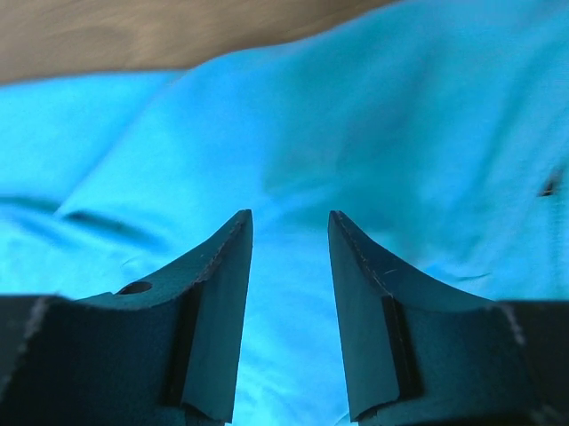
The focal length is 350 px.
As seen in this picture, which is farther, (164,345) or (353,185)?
(353,185)

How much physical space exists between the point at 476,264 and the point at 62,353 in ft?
0.569

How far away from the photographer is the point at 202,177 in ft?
0.604

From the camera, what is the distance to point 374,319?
78mm

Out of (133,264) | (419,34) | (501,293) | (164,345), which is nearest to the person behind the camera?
(164,345)

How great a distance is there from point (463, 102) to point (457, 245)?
0.066 meters

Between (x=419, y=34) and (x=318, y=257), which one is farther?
(x=318, y=257)

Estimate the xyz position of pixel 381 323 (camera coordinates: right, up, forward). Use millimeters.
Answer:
(22, -23, 73)

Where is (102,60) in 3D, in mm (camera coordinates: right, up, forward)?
(-90, 79, 175)

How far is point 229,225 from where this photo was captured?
0.128 metres

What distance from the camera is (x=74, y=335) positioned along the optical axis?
4.1cm

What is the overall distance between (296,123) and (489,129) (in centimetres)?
8.1

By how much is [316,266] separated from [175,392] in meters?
0.133

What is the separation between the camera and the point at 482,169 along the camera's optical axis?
0.146 m

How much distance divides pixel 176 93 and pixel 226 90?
2.6 cm

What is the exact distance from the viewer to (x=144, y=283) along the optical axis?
0.267 feet

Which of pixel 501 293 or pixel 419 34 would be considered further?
pixel 501 293

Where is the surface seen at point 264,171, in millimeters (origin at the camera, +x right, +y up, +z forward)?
(-8, 22, 174)

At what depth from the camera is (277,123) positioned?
160 mm

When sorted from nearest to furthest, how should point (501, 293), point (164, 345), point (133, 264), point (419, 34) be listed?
point (164, 345) < point (419, 34) < point (501, 293) < point (133, 264)

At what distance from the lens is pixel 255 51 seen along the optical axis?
0.148 m

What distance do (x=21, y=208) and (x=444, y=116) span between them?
269 millimetres

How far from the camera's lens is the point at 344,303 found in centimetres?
11.4
